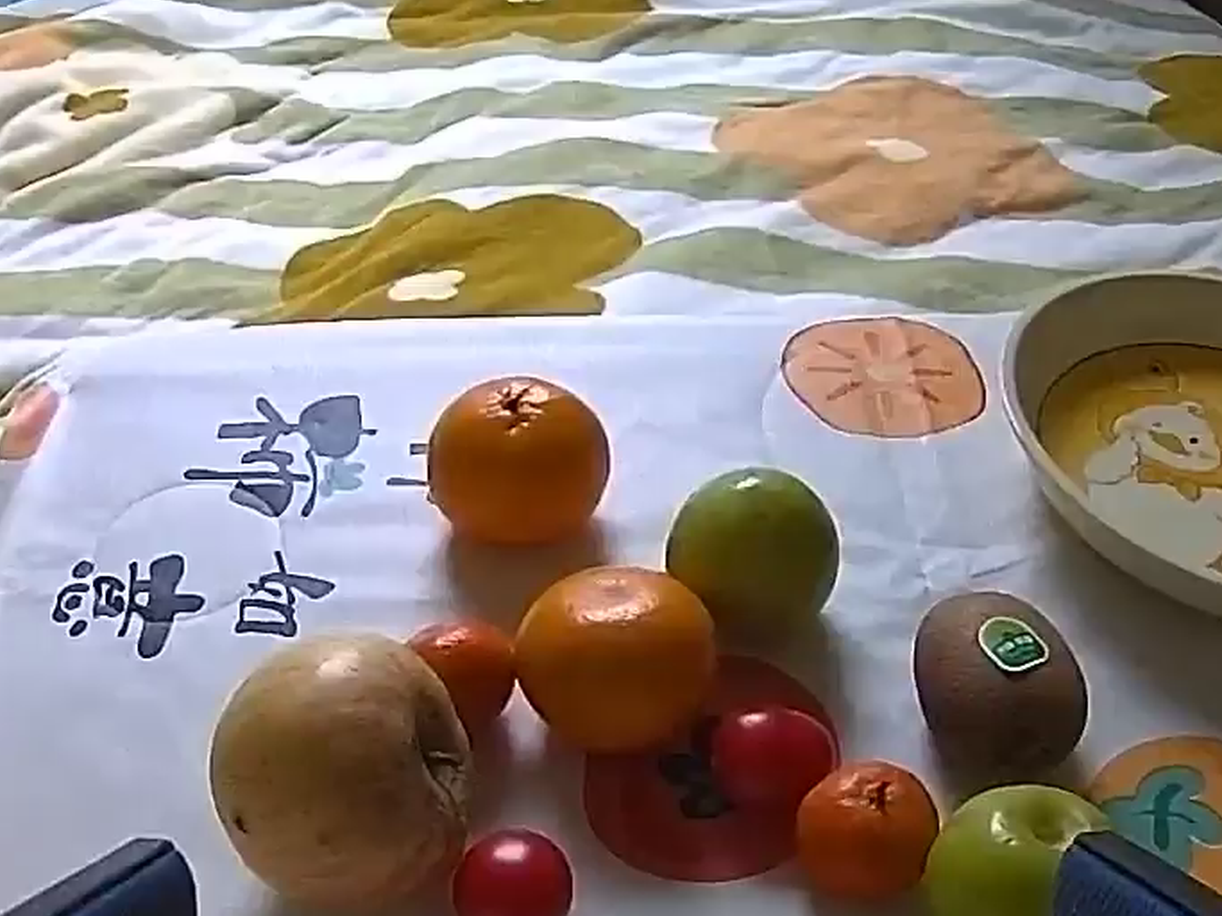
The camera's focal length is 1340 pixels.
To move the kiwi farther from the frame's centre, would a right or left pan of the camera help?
left

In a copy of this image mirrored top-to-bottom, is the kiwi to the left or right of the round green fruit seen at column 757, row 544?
right

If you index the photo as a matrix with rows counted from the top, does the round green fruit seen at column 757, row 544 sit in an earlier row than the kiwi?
yes

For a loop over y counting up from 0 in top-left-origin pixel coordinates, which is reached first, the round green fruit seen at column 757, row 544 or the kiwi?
the round green fruit

